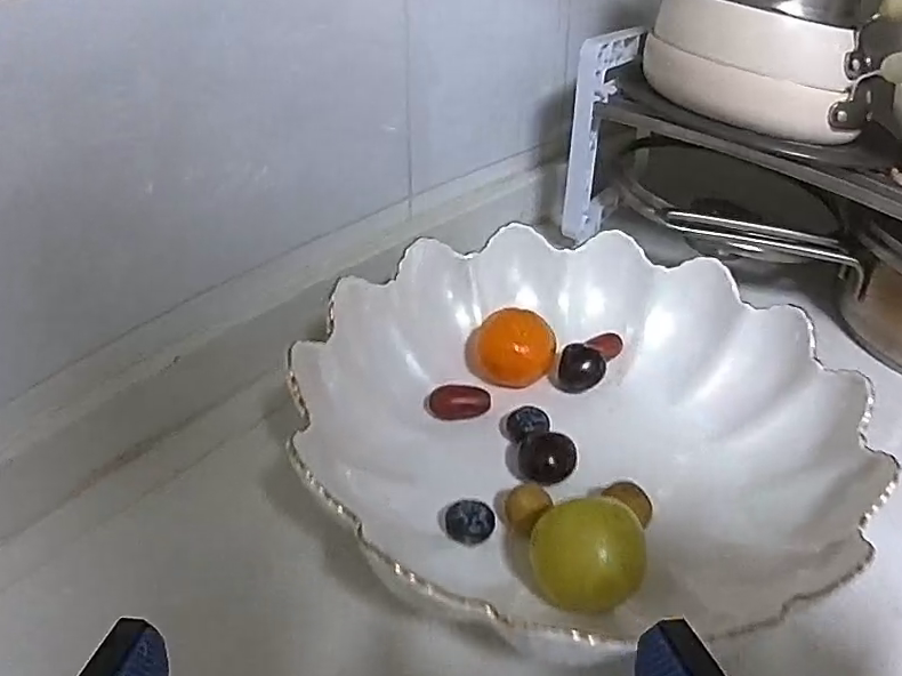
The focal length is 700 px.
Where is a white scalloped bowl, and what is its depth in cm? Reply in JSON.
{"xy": [716, 409], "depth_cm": 36.5}
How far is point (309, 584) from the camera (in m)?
0.307
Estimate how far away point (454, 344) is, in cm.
39.1
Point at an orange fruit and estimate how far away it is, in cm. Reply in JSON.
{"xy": [513, 347], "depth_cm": 37.1}
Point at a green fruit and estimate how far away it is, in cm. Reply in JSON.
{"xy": [589, 558], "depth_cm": 25.7}
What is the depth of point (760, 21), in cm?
34.3
